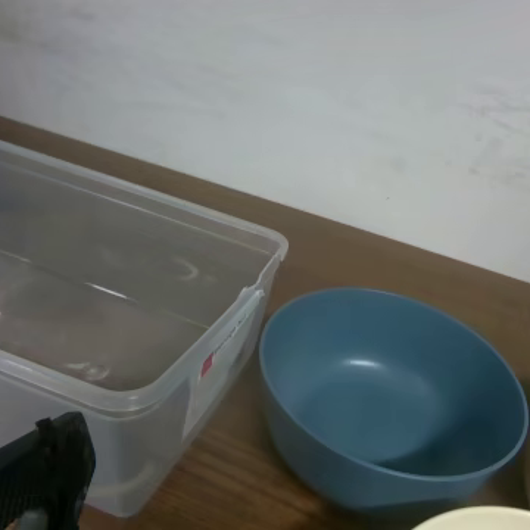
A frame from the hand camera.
How far forward must the end effector still travel before its fingertips draw level with the blue bowl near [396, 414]? approximately 0.201m
can u tell if the container near [64, 289] is left or right of gripper left
What side-to-side motion aligns the claw with the blue bowl? right by 0.053m
